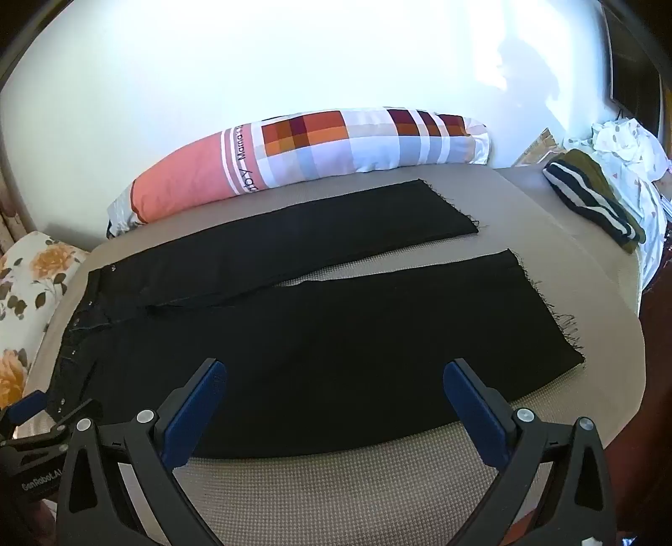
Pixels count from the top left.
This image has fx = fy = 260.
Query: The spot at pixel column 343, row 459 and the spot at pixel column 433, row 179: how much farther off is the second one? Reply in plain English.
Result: Something like 31.6 cm.
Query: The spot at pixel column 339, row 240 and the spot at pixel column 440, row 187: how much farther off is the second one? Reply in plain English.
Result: Something like 8.9 cm.
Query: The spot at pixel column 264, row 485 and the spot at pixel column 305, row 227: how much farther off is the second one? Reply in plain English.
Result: Something like 24.5 cm.
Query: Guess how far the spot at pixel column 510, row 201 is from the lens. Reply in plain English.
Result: It's roughly 41.6 cm from the lens.
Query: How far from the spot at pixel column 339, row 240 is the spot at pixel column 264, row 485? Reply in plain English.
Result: Estimated: 32.2 cm.
